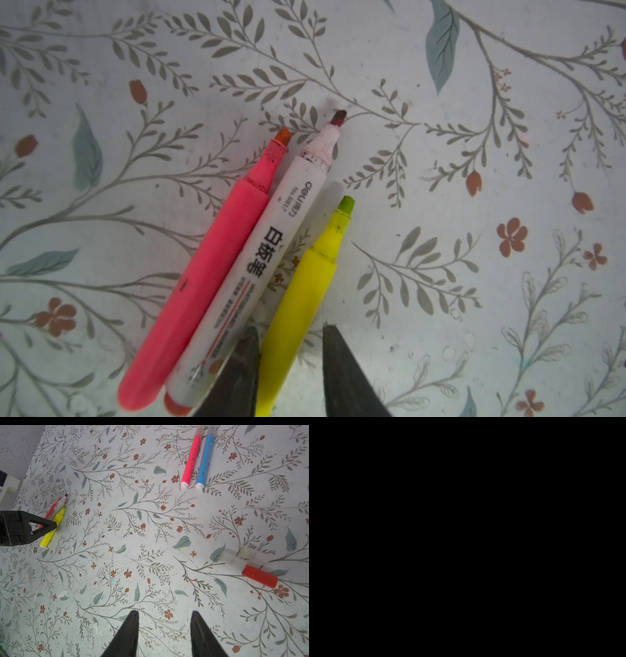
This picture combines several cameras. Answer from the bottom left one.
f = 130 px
**Question:** distance camera the pink pen at pixel (191, 460)
Options: 25 cm | 14 cm | 46 cm | 83 cm
**Answer:** 25 cm

**Question:** Is the blue pen at pixel (204, 460) right of the gripper or left of it?
Options: right | left
**Answer:** right

**Question:** Find the gripper displacement, left-right and up-down in the camera view, that aligns it with the pink pen at pixel (191, 460).
Options: right 5 cm and up 10 cm | right 5 cm and down 10 cm | left 5 cm and down 10 cm | left 5 cm and up 10 cm
**Answer:** right 5 cm and up 10 cm

**Question:** From the hand camera, give the blue pen at pixel (204, 460)'s vertical offset from the gripper centerline.
Options: down 10 cm | up 10 cm
**Answer:** up 10 cm

**Question:** How far is the red cap at pixel (259, 576) from my fingertips?
Options: 3 cm | 9 cm | 15 cm | 6 cm
**Answer:** 15 cm

**Question:** Suppose you drive the end effector forward by 39 cm. Would you still come up short of the blue pen at pixel (204, 460)?
Options: No | Yes
**Answer:** No

